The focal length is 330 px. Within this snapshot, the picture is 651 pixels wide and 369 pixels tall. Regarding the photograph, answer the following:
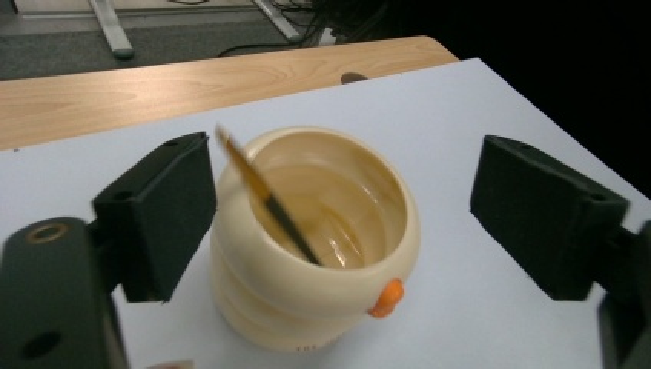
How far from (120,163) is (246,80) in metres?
0.18

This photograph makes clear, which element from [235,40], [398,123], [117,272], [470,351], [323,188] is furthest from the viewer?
[235,40]

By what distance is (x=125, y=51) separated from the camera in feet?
4.23

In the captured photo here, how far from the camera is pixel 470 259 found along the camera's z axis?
28.3 centimetres

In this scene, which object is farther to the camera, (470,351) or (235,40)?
(235,40)

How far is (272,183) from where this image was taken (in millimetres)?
187

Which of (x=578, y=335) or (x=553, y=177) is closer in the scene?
(x=553, y=177)

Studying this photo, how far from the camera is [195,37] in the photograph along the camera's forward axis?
1.53 metres

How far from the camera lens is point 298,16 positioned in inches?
77.36

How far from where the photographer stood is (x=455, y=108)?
434 mm

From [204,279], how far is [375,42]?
0.46m

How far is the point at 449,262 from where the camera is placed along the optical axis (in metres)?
0.28

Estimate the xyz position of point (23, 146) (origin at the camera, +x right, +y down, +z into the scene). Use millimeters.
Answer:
(-206, -25, 226)

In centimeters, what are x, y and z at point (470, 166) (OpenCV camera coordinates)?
(16.1, -1.9, 36.5)

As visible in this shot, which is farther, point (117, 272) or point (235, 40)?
point (235, 40)

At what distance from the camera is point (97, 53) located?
4.196 feet

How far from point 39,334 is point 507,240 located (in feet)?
0.32

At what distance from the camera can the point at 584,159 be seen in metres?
0.46

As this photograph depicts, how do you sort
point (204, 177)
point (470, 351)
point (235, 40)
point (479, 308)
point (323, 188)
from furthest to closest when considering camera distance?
point (235, 40) > point (479, 308) > point (470, 351) > point (323, 188) > point (204, 177)

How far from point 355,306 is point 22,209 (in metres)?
0.21

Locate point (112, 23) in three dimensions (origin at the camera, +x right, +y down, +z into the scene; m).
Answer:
(-0.868, -0.658, 1.354)

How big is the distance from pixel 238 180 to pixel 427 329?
174 mm

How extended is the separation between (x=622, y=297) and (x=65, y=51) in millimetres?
1636
